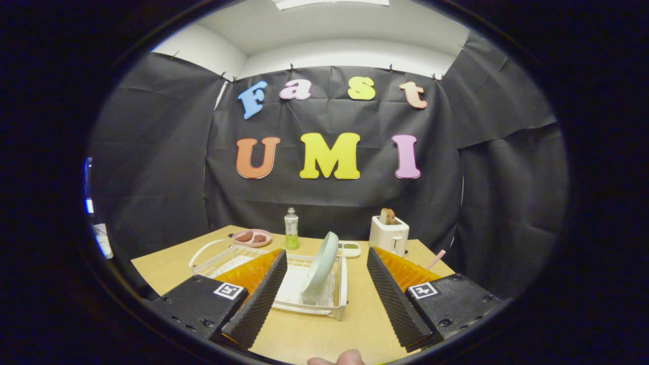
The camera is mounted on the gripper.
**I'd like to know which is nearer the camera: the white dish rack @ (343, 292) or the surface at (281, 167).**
The white dish rack @ (343, 292)

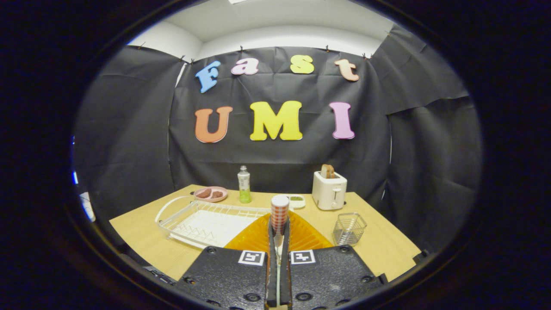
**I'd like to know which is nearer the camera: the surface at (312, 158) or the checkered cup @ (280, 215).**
The checkered cup @ (280, 215)

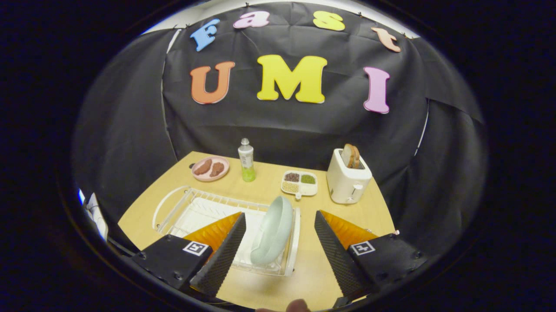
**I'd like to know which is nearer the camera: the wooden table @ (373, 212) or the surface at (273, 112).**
The wooden table @ (373, 212)

